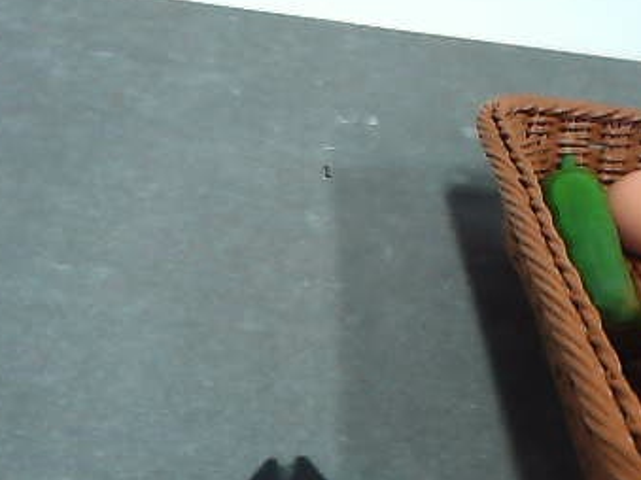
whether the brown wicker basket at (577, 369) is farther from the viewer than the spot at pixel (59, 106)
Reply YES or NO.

NO

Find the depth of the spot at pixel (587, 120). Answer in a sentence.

The spot at pixel (587, 120) sits about 46.6 cm away.

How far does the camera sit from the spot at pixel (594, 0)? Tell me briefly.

Estimated at 75.3 cm.

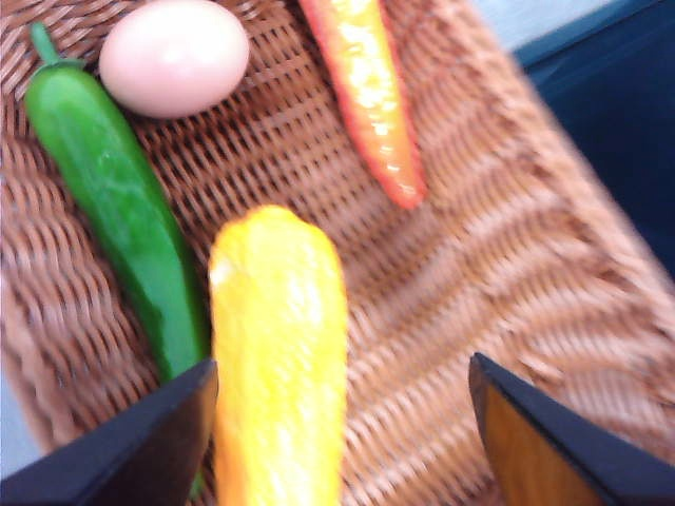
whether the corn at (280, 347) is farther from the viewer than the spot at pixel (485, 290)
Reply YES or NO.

NO

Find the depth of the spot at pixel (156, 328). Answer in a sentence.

The spot at pixel (156, 328) sits about 18.0 cm away.

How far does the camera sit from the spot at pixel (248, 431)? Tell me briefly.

Estimated at 15.8 cm.

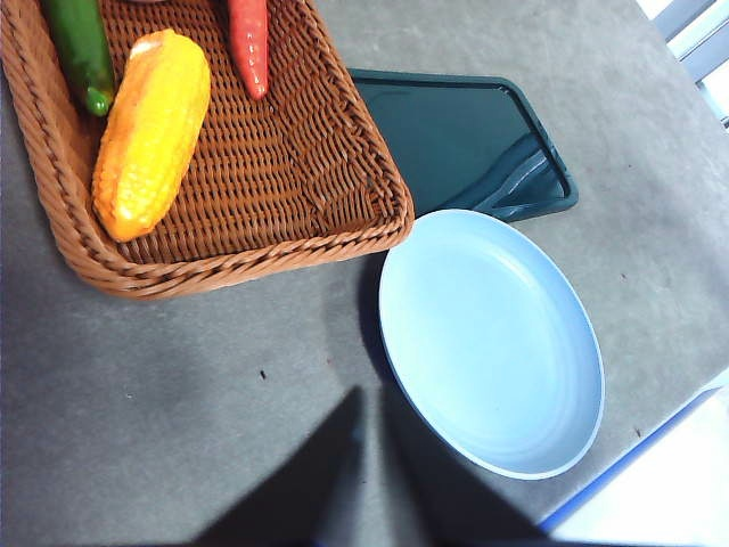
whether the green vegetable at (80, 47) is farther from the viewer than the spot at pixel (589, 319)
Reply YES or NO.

NO

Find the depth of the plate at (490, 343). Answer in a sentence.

The plate at (490, 343) sits about 40.0 cm away.

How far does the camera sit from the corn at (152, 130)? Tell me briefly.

Estimated at 27.5 cm.

